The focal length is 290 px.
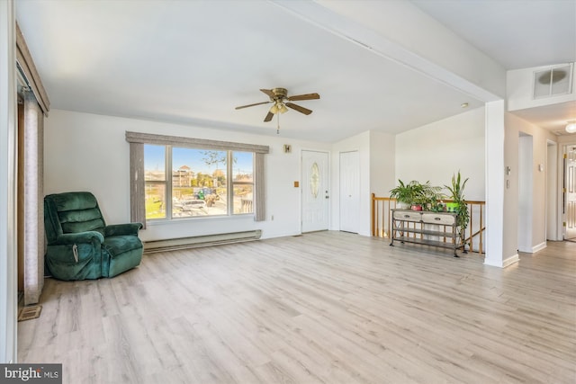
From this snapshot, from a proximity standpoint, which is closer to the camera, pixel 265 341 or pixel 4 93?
pixel 4 93

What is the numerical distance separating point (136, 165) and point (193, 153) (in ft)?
3.55

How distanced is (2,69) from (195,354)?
1948mm

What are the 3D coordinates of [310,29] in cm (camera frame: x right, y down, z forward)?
(21, -159, 279)

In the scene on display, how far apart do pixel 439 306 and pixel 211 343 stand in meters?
2.21

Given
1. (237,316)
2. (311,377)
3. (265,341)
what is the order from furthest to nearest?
(237,316)
(265,341)
(311,377)

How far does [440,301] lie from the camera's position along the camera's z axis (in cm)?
297

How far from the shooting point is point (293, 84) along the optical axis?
13.0ft

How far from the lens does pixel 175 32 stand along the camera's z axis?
271 cm

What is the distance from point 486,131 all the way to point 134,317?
528cm

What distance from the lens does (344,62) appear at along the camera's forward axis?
3490 mm

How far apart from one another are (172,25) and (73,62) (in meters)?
1.36

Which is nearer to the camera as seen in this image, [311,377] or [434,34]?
[311,377]

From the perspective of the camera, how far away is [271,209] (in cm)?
657

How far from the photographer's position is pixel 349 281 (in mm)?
3576

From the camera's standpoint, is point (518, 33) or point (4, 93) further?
point (518, 33)

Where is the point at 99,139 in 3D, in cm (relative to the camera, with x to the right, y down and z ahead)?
(-304, -84, 462)

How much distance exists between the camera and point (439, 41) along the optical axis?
2947mm

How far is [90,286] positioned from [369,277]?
345 cm

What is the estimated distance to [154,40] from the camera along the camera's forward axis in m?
2.80

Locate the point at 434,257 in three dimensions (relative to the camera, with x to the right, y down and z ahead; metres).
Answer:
(2.45, 1.10, 4.80)

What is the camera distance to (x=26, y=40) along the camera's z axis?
2615mm

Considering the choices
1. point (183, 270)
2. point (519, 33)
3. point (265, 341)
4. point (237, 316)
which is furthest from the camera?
point (183, 270)
